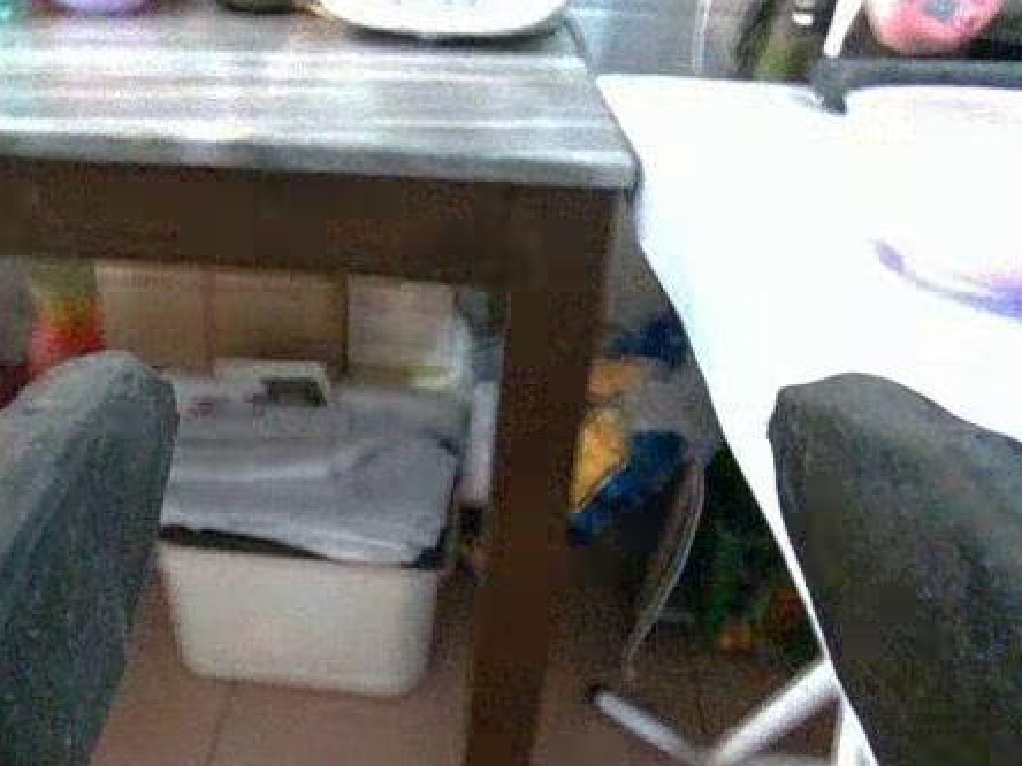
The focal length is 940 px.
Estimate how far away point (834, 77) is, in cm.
69.7
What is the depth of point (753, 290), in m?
0.359
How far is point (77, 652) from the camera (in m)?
0.074
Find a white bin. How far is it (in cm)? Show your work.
Pixel: (258, 619)
Endpoints: (174, 612), (432, 629)
Size in the image = √((432 − 174)² + (629 − 612)²) = 259 px
Real size ≈ 28.8 cm
Depth = focal length × real size / size in the image = 940 × 28.8 / 259 = 104.5 cm
